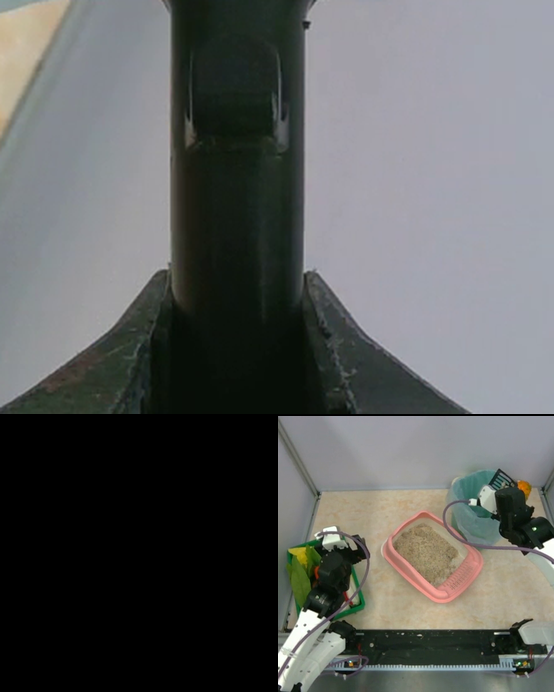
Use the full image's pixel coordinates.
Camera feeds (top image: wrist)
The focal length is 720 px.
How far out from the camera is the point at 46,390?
8.6 centimetres

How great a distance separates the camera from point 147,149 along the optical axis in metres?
0.555

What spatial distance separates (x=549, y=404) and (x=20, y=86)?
1.344 ft

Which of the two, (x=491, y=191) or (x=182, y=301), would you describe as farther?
(x=491, y=191)

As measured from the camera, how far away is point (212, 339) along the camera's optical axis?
118 mm

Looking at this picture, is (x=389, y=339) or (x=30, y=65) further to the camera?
(x=30, y=65)

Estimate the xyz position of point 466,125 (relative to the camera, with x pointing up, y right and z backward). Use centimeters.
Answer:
(5.6, 12.8, -49.1)

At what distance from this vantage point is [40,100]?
55.3cm

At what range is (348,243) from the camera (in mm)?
489

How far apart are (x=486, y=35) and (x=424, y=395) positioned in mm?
461

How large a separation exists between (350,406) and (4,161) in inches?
19.80

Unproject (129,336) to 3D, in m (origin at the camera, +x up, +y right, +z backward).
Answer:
(-0.019, -0.021, -0.104)

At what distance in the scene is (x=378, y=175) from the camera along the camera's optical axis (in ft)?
1.632

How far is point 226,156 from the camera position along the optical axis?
118mm

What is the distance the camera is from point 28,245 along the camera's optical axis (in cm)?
55.7

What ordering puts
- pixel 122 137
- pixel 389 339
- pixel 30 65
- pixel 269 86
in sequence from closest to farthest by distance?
pixel 269 86
pixel 389 339
pixel 30 65
pixel 122 137
